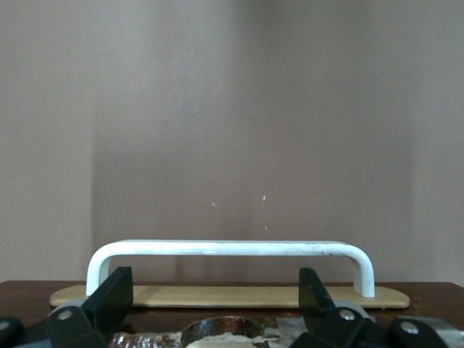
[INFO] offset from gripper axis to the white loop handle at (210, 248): Left 5 mm, then up 14 mm.
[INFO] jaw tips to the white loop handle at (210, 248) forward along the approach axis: 20 mm.
